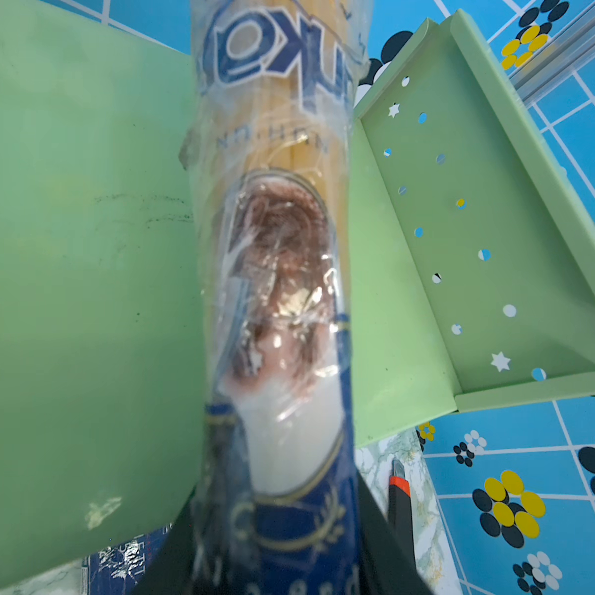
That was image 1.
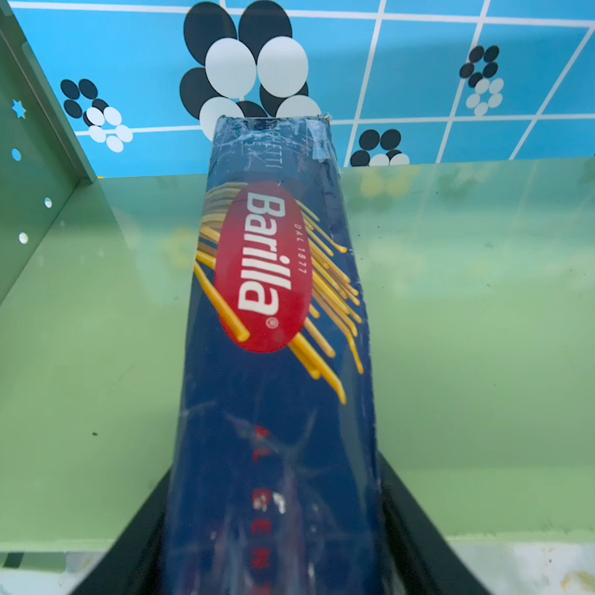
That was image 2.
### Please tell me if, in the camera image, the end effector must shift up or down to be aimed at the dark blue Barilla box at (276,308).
up

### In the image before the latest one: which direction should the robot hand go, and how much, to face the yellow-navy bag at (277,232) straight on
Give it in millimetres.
1 right, 66 up

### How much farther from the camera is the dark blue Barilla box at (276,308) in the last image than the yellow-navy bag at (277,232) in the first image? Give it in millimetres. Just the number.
33

